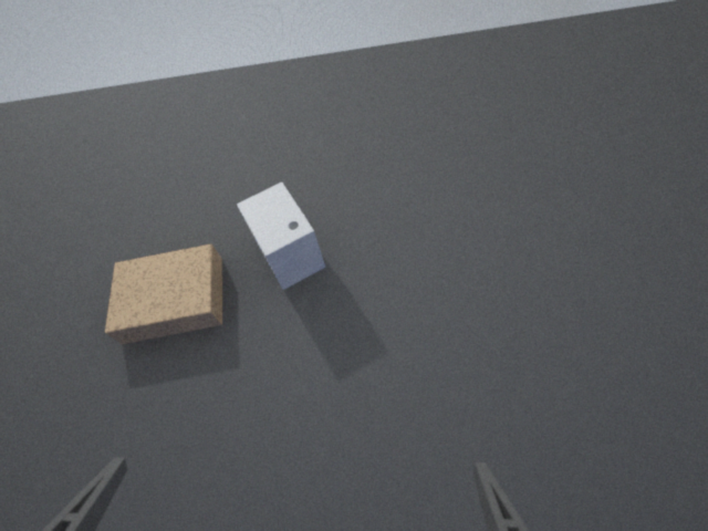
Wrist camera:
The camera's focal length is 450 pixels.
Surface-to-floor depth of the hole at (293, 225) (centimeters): 0.6
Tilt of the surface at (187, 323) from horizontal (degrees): 90
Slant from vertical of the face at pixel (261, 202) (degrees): 90
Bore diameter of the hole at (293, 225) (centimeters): 0.9
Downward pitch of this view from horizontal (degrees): 58
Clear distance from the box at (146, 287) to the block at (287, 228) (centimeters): 3.7
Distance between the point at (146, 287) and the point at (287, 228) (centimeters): 13.9
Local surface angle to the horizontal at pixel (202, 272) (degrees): 0
